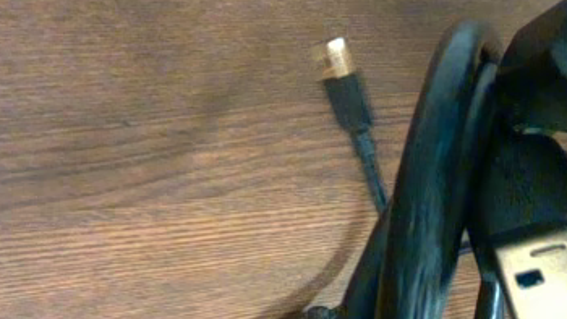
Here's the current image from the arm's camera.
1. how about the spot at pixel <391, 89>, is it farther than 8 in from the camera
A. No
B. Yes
B. Yes
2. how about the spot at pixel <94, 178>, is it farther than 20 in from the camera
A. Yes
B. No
B. No
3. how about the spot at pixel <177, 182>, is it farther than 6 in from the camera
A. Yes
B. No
A. Yes
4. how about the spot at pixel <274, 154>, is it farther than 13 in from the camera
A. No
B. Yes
A. No
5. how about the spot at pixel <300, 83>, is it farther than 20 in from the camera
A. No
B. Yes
A. No
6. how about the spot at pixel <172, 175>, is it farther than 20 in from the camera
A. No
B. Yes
A. No
